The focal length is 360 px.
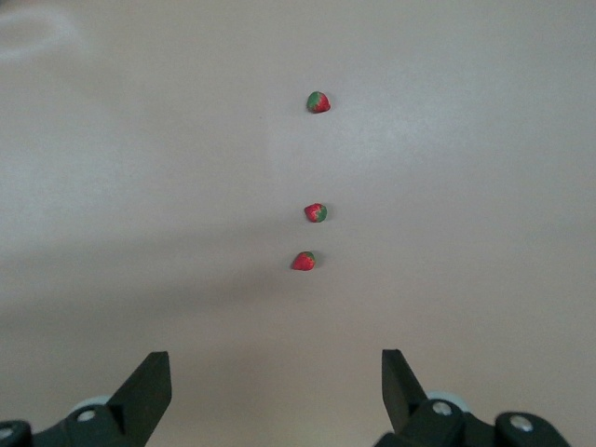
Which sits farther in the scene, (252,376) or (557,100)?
(252,376)

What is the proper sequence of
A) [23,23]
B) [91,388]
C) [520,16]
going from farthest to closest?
1. [91,388]
2. [23,23]
3. [520,16]

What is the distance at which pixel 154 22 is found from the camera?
0.58 meters

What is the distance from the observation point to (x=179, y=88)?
59.4 cm

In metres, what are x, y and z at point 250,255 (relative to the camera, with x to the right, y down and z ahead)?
(-0.087, 0.054, 0.633)

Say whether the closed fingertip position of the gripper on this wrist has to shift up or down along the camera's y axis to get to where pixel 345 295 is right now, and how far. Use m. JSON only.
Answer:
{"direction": "down", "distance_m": 0.065}

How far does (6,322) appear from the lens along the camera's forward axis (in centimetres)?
68.1

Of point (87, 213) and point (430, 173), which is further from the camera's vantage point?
point (87, 213)

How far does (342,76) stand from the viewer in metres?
0.58

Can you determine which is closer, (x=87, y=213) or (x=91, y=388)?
(x=87, y=213)

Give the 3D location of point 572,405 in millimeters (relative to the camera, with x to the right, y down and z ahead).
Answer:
(487, 324, 641)

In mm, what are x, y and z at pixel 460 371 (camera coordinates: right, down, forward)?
(288, 263, 643)

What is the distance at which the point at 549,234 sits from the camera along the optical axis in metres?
0.59

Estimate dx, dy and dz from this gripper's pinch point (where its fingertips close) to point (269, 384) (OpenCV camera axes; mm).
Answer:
(-47, 237, 505)

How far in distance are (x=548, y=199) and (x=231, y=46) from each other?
573mm

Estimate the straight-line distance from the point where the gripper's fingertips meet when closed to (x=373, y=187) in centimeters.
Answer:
47.4

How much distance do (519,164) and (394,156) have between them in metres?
0.20

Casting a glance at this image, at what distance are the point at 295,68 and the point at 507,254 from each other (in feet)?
1.54

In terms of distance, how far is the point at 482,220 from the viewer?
598 millimetres

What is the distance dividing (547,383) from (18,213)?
997 millimetres

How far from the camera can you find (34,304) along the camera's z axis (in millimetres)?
672

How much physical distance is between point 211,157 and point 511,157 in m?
0.49

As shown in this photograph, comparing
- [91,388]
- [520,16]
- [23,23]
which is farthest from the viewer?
[91,388]

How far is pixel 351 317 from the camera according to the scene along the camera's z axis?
641mm

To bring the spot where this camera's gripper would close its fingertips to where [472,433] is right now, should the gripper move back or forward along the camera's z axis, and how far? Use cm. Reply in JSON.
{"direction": "back", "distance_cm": 6.4}

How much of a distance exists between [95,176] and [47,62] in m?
0.20

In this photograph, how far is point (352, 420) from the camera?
67.1 cm
